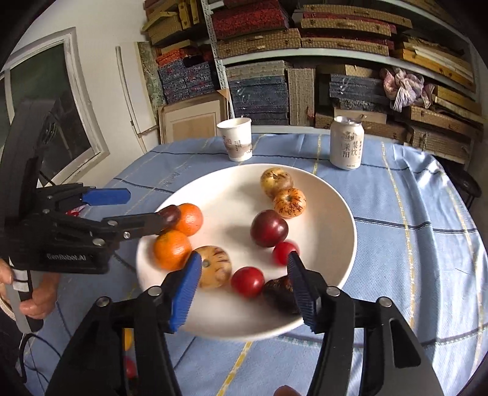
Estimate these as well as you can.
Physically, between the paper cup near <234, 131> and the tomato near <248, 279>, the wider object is the paper cup.
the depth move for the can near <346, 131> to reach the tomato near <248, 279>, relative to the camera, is closer
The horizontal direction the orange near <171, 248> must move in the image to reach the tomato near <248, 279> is right.
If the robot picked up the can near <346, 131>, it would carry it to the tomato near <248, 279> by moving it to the left in the frame.
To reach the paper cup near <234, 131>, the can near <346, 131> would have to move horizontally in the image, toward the left.
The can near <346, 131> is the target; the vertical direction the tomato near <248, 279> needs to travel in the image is up.
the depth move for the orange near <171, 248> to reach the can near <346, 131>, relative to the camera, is farther
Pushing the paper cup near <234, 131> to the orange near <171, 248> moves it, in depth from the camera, closer
